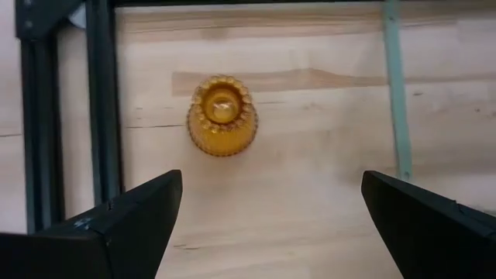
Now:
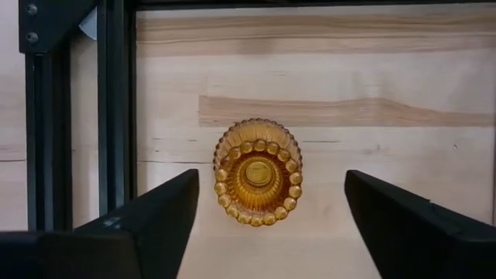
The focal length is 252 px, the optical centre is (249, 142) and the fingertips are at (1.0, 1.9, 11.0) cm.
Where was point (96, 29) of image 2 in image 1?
[85, 20]
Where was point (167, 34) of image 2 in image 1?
[143, 25]
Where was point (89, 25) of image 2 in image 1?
[78, 17]
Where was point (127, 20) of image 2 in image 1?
[109, 14]
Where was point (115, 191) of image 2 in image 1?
[106, 157]
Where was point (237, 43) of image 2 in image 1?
[199, 31]
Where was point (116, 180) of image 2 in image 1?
[107, 147]
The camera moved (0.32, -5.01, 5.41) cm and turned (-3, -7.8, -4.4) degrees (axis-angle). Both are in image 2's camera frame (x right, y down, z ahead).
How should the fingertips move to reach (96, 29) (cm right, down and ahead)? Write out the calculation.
Match in image 1: (85, 20)
Lens distortion: small
Corrected for the turn = (85, 20) rotated by (3, 7.8, 4.4) degrees = (136, 2)
Parallax in x = 136 - 96 = 40 px
Pixels from centre = 136 - 249 = -113 px
Depth = (focal length · move right - pixels from centre · move ahead) / parallax = (252 · 0.32 - (-113) · 5.41) / 40 = (80.64 - (-611.33)) / 40 = 691.97 / 40 = 17.3 cm
Right of the camera ≈ -10.7 cm
Down from the camera ≈ -7.8 cm
From the fingertips = (right, down, depth) - fingertips = (-10.7, -7.8, 17.3) - (1.0, 1.9, 11.0) = (-11.7, -9.7, 6.3) cm
Between the fingers? no
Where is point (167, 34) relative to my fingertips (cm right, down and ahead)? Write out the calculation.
Match in image 1: (143, 25)
Lens distortion: small
Corrected for the turn = (143, 25) rotated by (3, 7.8, 4.4) degrees = (189, 8)
Parallax in y = 8 - 34 = -26 px
Pixels from centre = 8 - 142 = -134 px
Depth = (focal length · move down - pixels from centre · move ahead) / parallax = (252 · (-5.01) - (-134) · 5.41) / (-26) = (-1262.52 - (-724.94)) / (-26) = -537.58 / (-26) = 20.7 cm
Right of the camera = (x - centre x) · depth / focal length = (167 - 249) · 20.7 / 252 = -6.7 cm
Down from the camera = (y - centre y) · depth / focal length = (34 - 142) · 20.7 / 252 = -8.9 cm
From the fingertips = (right, down, depth) - fingertips = (-6.7, -8.9, 20.7) - (1.0, 1.9, 11.0) = (-7.7, -10.8, 9.7) cm
Between the fingers? no
